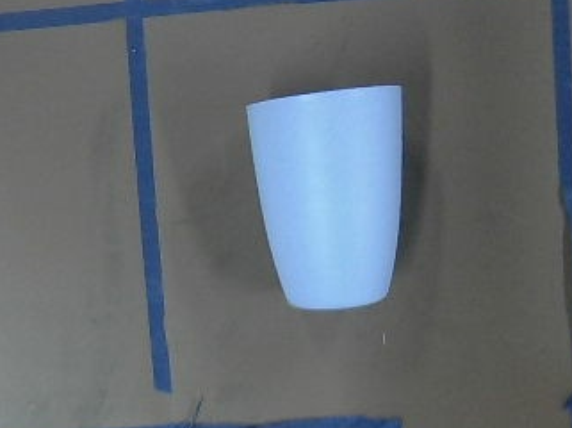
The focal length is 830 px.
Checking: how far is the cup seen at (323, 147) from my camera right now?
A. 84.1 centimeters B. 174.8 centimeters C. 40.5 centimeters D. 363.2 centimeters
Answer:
C
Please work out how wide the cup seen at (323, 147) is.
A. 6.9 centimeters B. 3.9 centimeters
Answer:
A
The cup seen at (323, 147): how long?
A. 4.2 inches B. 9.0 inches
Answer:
A
